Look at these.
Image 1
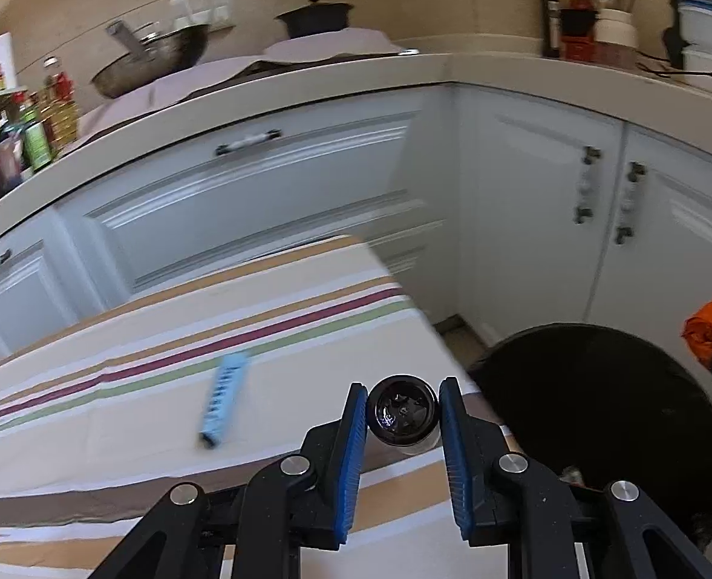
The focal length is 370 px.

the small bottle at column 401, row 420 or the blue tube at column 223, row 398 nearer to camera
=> small bottle
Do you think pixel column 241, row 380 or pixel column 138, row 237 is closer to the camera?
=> pixel column 241, row 380
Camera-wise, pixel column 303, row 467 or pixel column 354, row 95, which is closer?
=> pixel column 303, row 467
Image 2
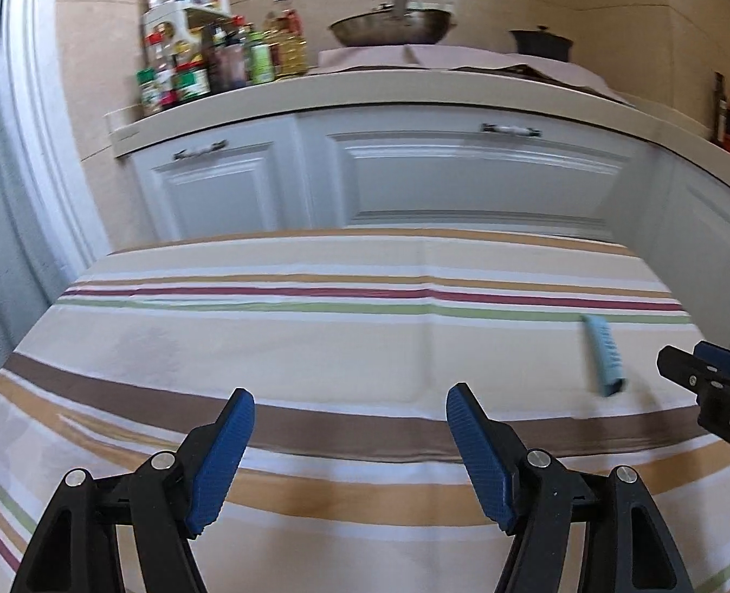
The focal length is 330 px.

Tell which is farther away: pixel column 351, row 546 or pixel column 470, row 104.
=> pixel column 470, row 104
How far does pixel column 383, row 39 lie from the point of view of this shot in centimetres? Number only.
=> 59.5
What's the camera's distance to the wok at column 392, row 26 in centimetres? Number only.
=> 56.0
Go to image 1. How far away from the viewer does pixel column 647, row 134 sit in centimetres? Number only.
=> 32.0
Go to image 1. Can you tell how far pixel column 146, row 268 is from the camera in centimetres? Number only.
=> 64.8
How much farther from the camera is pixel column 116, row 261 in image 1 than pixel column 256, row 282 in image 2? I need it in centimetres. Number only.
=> 31.4
